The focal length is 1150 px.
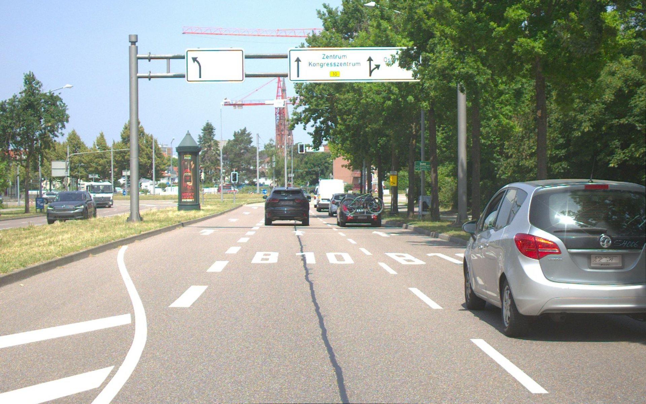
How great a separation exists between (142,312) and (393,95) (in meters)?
33.1

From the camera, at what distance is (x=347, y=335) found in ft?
39.3

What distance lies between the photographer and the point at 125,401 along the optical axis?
8.16 metres

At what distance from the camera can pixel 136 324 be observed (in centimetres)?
1273

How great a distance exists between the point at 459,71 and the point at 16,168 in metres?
50.0

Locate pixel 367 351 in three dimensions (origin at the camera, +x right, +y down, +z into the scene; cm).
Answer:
(43, 142, 1072)

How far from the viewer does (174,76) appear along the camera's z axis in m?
43.3

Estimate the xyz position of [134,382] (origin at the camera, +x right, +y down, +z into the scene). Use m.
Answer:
(-1.45, 1.43, 8.98)

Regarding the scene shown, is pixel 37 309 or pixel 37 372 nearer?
pixel 37 372

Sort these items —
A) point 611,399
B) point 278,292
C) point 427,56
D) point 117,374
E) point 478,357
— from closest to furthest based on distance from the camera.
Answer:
point 611,399 < point 117,374 < point 478,357 < point 278,292 < point 427,56

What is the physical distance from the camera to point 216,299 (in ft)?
51.1

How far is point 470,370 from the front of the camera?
31.9 ft

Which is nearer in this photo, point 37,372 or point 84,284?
point 37,372

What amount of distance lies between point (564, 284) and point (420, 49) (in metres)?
28.7

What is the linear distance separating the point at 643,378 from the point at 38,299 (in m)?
8.85

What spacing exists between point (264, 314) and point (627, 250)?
5000 millimetres

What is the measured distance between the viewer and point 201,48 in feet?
142

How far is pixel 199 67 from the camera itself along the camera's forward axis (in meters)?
43.1

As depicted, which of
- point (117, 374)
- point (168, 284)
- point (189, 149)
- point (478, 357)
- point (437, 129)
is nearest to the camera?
point (117, 374)

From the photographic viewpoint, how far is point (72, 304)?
14.7 meters

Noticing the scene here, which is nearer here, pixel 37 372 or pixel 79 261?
pixel 37 372

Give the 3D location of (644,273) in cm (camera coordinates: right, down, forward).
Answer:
(296, 69, 1055)

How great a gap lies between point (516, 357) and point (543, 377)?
3.76 feet
